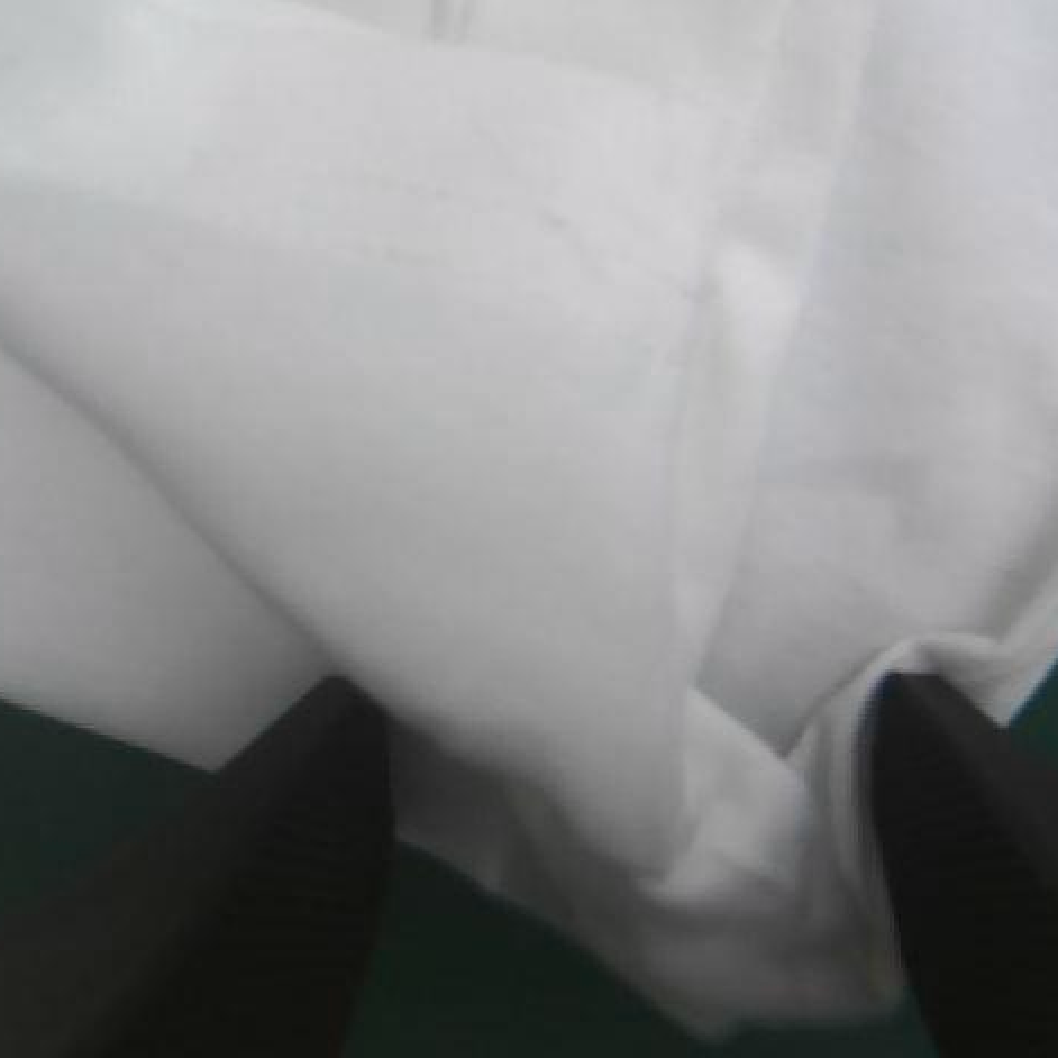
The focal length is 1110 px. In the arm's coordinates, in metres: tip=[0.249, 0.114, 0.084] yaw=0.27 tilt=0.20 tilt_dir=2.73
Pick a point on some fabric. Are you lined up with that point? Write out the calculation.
Fabric: at (542, 239)
Where the gripper would land: (625, 758)
Offset right in the picture ≈ -0.010 m
Offset up in the picture ≈ 0.056 m
Picture right, in the arm's axes = (cos(yaw), sin(yaw)) = (cos(0.27), sin(0.27)) = (0.964, 0.267)
Picture up, in the arm's axes = (-sin(yaw), cos(yaw)) = (-0.267, 0.964)
Move = offset right * picture right + offset up * picture up = -0.010 * (0.964, 0.267) + 0.056 * (-0.267, 0.964) = (-0.025, 0.051) m
Target = tip + move = (0.249, 0.114) + (-0.025, 0.051) = (0.224, 0.165) m
Length of the move = sqrt((-0.025)^2 + 0.051^2) = 0.057 m
Lined up (within 0.02 m)? 0.057 >= 0.02, so no
